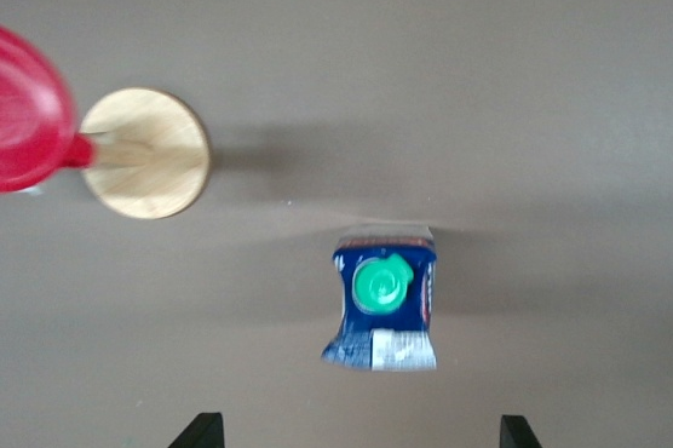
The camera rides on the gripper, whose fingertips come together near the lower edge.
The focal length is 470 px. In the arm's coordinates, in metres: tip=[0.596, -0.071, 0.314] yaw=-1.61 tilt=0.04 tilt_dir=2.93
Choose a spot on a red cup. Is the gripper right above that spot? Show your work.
Red cup: pixel (24, 108)
Going straight down, the gripper lands at: (375, 342)
Gap right in the picture ≈ -0.139 m
Gap up in the picture ≈ 0.125 m
Picture right, in the arm's axes = (cos(yaw), sin(yaw)) = (cos(-1.61), sin(-1.61)) = (-0.039, -0.999)
Picture up, in the arm's axes = (-sin(yaw), cos(yaw)) = (0.999, -0.039)
Move = gap right × picture right + gap up × picture up = -0.139 × (-0.039, -0.999) + 0.125 × (0.999, -0.039) = (0.130, 0.134) m
Goal = tip + move = (0.596, -0.071) + (0.130, 0.134) = (0.726, 0.063) m
Distance to move = √(0.130² + 0.134²) = 0.187 m
Lined up (within 0.02 m)? 0.187 ≥ 0.02, so no
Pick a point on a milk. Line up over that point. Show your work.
Milk: pixel (385, 310)
Going straight down, the gripper lands at: (375, 342)
Gap right in the picture ≈ 0.006 m
Gap up in the picture ≈ 0.020 m
Picture right, in the arm's axes = (cos(yaw), sin(yaw)) = (cos(-1.61), sin(-1.61)) = (-0.039, -0.999)
Picture up, in the arm's axes = (-sin(yaw), cos(yaw)) = (0.999, -0.039)
Move = gap right × picture right + gap up × picture up = 0.006 × (-0.039, -0.999) + 0.020 × (0.999, -0.039) = (0.020, -0.007) m
Goal = tip + move = (0.596, -0.071) + (0.020, -0.007) = (0.616, -0.078) m
Distance to move = √(0.020² + (-0.007)²) = 0.021 m
Lined up to begin with (within 0.02 m)? 0.021 ≥ 0.02, so no
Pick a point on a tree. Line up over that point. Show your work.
Tree: pixel (149, 154)
Going straight down, the gripper lands at: (375, 342)
Gap right in the picture ≈ -0.223 m
Gap up in the picture ≈ 0.135 m
Picture right, in the arm's axes = (cos(yaw), sin(yaw)) = (cos(-1.61), sin(-1.61)) = (-0.039, -0.999)
Picture up, in the arm's axes = (-sin(yaw), cos(yaw)) = (0.999, -0.039)
Move = gap right × picture right + gap up × picture up = -0.223 × (-0.039, -0.999) + 0.135 × (0.999, -0.039) = (0.144, 0.218) m
Goal = tip + move = (0.596, -0.071) + (0.144, 0.218) = (0.740, 0.147) m
Distance to move = √(0.144² + 0.218²) = 0.261 m
Lined up to begin with (within 0.02 m)? 0.261 ≥ 0.02, so no
